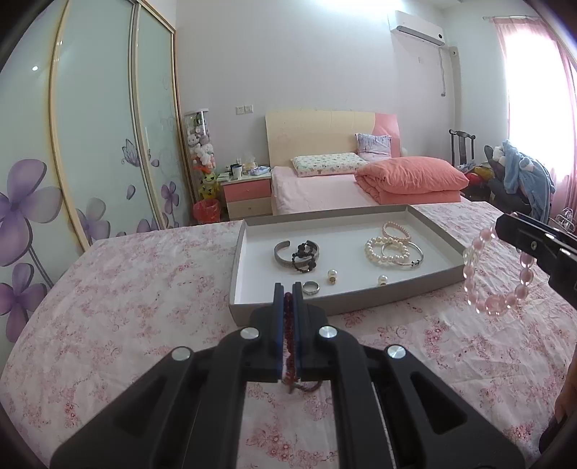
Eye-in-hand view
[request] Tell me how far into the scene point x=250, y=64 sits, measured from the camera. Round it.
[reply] Looking through the camera, point x=250, y=64 is about 170 cm away.
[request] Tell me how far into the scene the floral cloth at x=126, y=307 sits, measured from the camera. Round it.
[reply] Looking through the camera, the floral cloth at x=126, y=307 is about 24 cm away.
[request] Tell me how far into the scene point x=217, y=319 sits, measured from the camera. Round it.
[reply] Looking through the camera, point x=217, y=319 is about 23 cm away.
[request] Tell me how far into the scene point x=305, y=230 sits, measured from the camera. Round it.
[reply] Looking through the camera, point x=305, y=230 is about 39 cm away.
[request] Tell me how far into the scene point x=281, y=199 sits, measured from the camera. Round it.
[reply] Looking through the camera, point x=281, y=199 is about 145 cm away.
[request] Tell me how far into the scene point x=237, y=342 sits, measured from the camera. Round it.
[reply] Looking through the camera, point x=237, y=342 is about 7 cm away.
